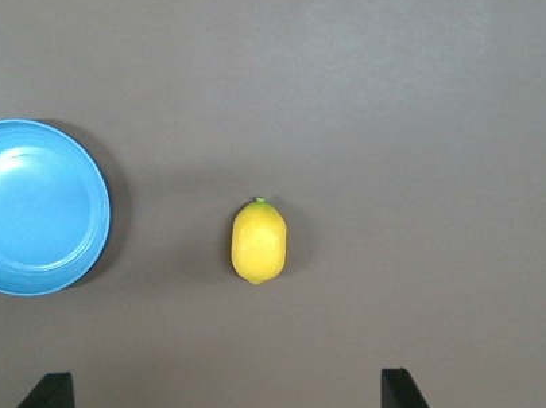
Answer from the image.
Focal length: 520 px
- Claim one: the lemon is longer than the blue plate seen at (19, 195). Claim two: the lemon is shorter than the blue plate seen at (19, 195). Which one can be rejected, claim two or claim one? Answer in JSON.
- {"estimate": "claim one"}
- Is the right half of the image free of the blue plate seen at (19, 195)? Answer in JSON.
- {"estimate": "yes"}
